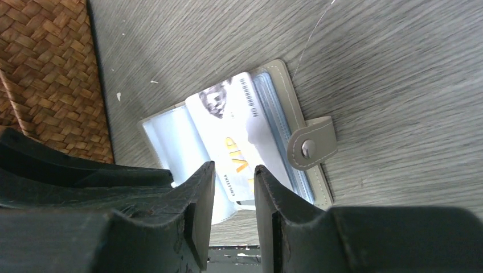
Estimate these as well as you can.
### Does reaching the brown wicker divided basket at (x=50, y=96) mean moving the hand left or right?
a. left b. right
a

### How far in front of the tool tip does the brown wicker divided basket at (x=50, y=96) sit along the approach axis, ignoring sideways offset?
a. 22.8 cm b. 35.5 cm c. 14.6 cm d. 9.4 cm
d

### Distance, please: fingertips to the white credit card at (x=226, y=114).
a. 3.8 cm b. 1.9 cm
a

